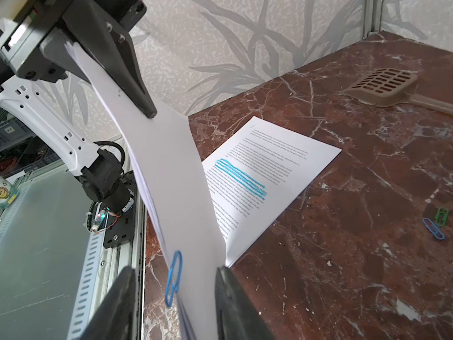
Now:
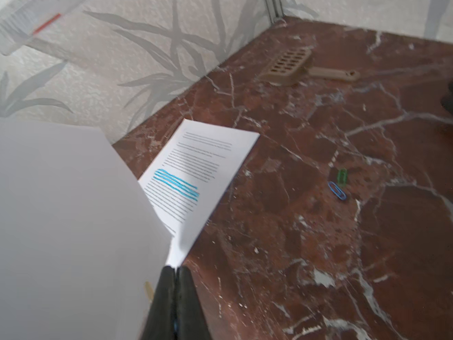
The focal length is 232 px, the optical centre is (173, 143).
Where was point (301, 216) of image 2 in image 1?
[386, 244]
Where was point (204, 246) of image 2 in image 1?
[269, 244]
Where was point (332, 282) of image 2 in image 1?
[417, 317]
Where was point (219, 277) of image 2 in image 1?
[285, 278]
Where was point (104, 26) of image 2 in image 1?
[193, 7]
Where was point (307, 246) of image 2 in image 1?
[390, 275]
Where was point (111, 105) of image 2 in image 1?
[178, 85]
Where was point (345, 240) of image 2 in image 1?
[439, 281]
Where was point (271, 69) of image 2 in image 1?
[364, 86]
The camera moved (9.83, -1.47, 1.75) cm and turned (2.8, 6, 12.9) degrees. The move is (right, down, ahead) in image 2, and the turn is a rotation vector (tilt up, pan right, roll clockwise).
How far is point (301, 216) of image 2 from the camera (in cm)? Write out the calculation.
Match in image 1: (386, 244)
Lens distortion: small, but non-square pixels can throw off triangulation
Estimated depth ≈ 31.5 cm
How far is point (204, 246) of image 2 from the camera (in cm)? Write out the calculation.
Match in image 1: (269, 244)
Lens distortion: small, but non-square pixels can throw off triangulation
Estimated depth ≈ 36.0 cm
